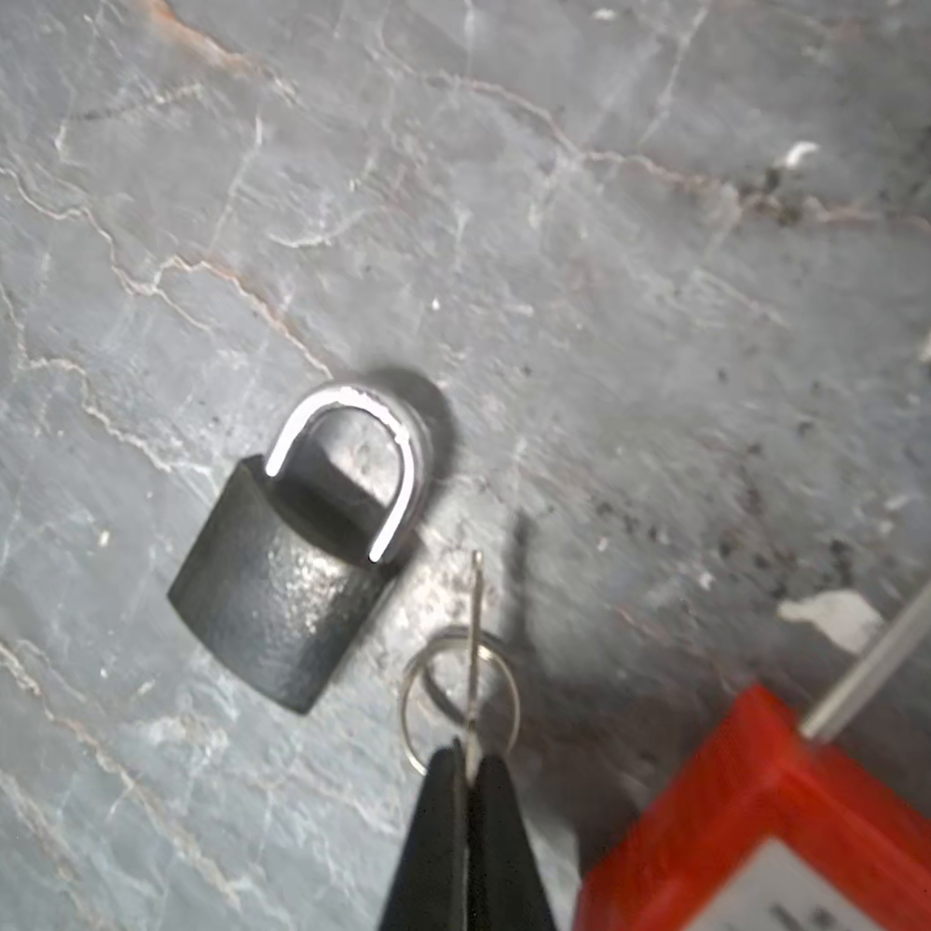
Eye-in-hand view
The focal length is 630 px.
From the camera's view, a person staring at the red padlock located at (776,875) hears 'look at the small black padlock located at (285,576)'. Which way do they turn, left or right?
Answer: Left
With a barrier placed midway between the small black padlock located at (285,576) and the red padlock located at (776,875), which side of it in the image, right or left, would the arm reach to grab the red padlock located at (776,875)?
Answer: Right
